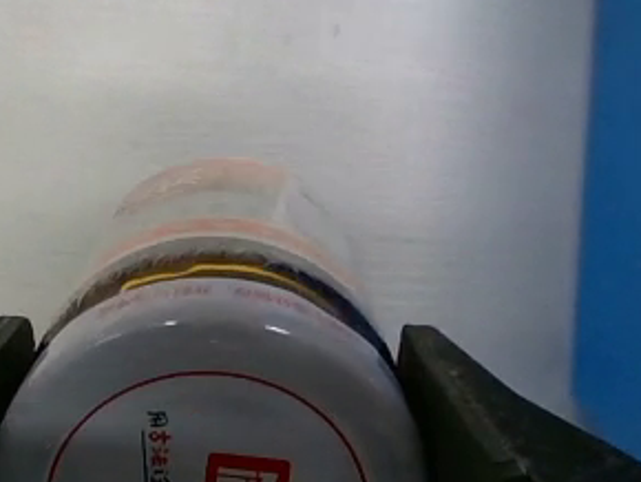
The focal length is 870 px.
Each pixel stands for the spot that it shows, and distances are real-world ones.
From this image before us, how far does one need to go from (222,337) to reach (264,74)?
14.4cm

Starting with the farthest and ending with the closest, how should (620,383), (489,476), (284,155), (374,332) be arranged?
1. (284,155)
2. (620,383)
3. (374,332)
4. (489,476)

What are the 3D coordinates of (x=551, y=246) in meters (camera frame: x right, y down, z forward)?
(0.066, 0.002, 0.257)

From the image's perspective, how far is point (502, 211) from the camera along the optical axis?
25.3 cm

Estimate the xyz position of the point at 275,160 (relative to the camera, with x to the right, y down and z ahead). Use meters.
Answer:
(-0.013, -0.023, 0.246)

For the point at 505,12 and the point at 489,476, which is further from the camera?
the point at 505,12

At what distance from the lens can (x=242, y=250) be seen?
0.123 meters

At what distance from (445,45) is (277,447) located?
15.8 cm

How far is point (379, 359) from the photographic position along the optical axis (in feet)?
0.383

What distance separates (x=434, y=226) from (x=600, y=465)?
167mm

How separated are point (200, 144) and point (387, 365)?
0.453ft

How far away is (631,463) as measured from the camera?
3.53 inches

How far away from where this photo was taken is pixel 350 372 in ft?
0.363

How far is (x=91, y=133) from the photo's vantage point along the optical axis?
0.788 feet

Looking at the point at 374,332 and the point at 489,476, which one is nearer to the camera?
the point at 489,476

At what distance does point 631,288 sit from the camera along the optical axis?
0.218m

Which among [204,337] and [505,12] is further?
[505,12]

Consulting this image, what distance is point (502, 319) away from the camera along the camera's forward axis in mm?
261

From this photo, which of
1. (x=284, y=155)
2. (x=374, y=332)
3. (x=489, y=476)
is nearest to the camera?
(x=489, y=476)

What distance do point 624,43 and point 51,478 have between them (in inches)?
6.95

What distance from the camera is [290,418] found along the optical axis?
0.110 metres

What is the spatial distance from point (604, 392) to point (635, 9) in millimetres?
97

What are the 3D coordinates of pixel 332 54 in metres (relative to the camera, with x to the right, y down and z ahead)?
(0.003, -0.051, 0.240)
